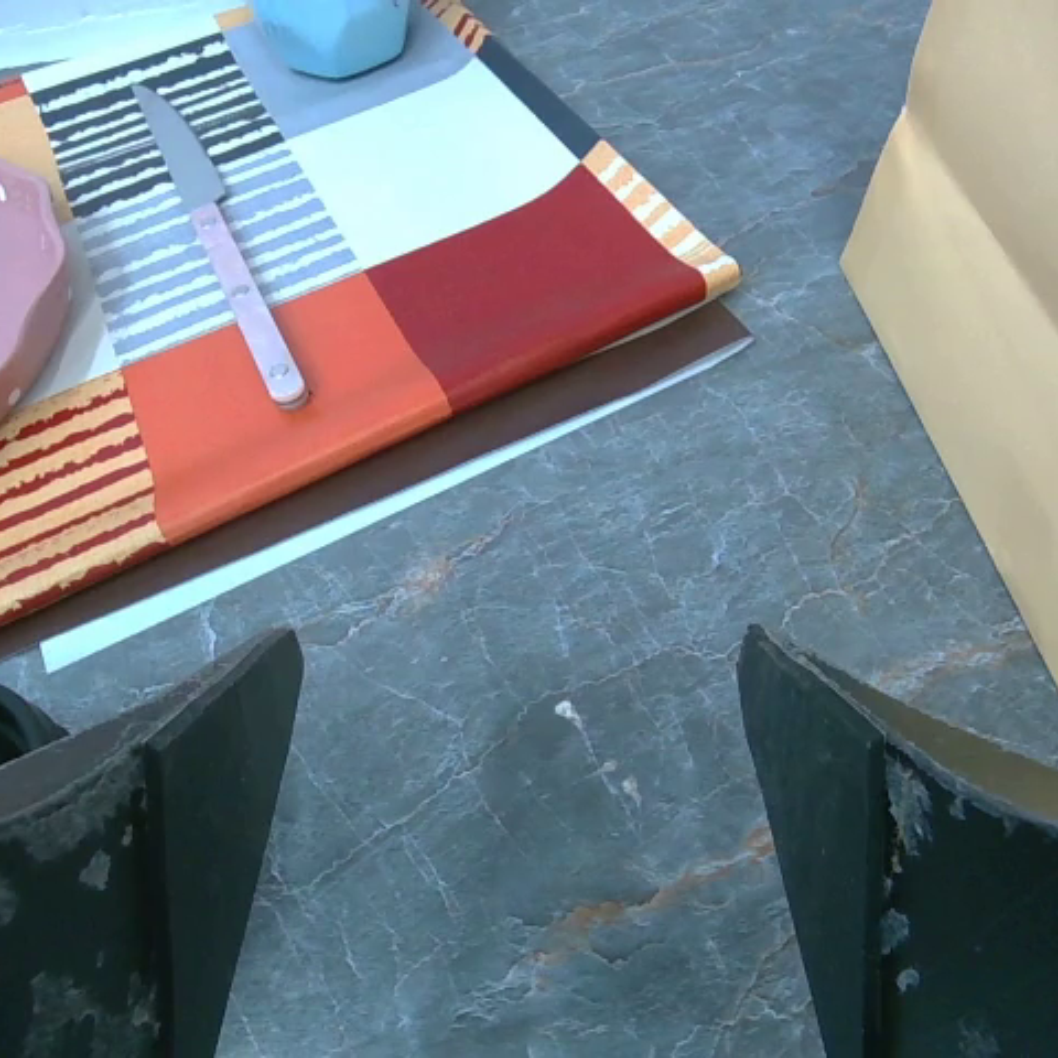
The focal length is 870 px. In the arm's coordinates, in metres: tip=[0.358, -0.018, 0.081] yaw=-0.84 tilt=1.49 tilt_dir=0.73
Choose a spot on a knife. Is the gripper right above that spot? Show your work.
Knife: pixel (195, 175)
Where the gripper would land: (550, 788)
Gap right in the picture ≈ -0.139 m
Gap up in the picture ≈ 0.258 m
Picture right, in the arm's axes = (cos(yaw), sin(yaw)) = (cos(-0.84), sin(-0.84)) = (0.667, -0.745)
Picture up, in the arm's axes = (-sin(yaw), cos(yaw)) = (0.745, 0.667)
Move = gap right * picture right + gap up * picture up = -0.139 * (0.667, -0.745) + 0.258 * (0.745, 0.667) = (0.099, 0.276) m
New position = tip + move = (0.358, -0.018) + (0.099, 0.276) = (0.457, 0.258) m
Length of the move = sqrt(0.099^2 + 0.276^2) = 0.293 m
Lined up (within 0.02 m)? 0.293 >= 0.02, so no
